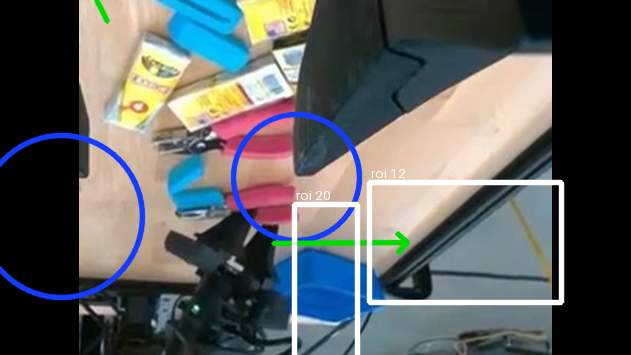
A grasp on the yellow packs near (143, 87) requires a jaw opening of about 0.034 m.
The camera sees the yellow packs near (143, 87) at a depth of 0.370 m.
